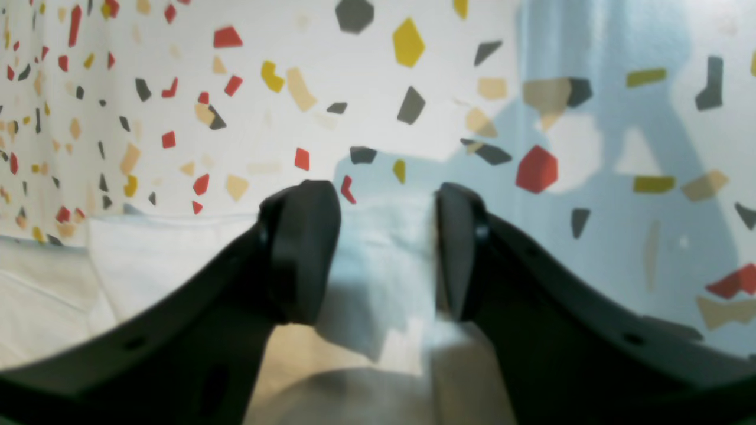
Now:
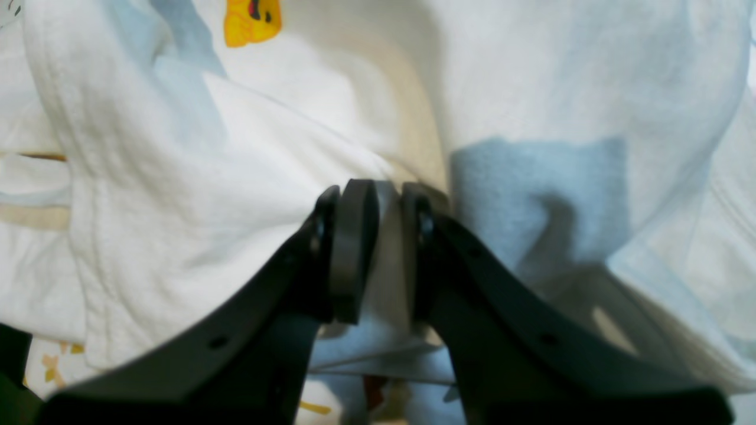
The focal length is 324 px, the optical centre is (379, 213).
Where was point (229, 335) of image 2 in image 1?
on the gripper
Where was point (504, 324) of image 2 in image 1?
on the gripper
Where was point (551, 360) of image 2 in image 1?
on the gripper
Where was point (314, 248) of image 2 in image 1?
on the gripper
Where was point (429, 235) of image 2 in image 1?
on the gripper
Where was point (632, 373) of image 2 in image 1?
on the gripper
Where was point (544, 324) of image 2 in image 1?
on the gripper
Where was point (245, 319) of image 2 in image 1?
on the gripper
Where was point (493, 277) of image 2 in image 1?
on the gripper
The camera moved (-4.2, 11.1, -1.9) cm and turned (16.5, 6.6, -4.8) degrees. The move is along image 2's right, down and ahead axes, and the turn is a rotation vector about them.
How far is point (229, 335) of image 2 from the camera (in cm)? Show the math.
Match in image 1: it moves with the camera, so can't triangulate
Depth ~ 5.8 cm
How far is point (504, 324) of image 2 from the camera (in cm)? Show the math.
Match in image 1: it moves with the camera, so can't triangulate
Depth ~ 5.9 cm
